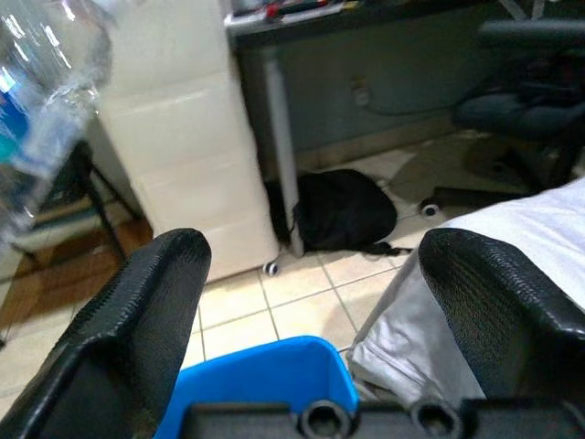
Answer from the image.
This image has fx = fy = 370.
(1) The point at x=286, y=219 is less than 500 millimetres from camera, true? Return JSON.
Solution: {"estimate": false}
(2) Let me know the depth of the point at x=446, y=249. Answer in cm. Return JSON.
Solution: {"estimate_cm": 8.8}
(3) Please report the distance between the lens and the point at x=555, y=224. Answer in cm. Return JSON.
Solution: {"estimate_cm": 42.3}
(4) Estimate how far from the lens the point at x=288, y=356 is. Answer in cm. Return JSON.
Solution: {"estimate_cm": 55.0}
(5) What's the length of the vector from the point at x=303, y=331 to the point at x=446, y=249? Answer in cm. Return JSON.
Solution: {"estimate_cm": 91.6}
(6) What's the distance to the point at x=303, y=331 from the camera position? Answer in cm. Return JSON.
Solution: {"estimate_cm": 95.6}
